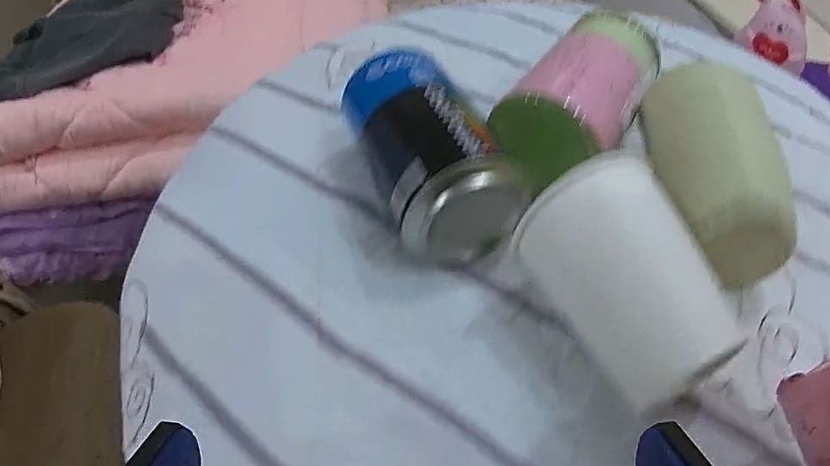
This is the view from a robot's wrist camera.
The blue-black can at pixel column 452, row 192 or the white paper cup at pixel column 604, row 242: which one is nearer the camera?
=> white paper cup
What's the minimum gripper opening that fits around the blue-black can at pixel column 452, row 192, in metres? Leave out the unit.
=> 0.056
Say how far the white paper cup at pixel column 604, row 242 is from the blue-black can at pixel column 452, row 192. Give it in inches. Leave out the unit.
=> 2.6
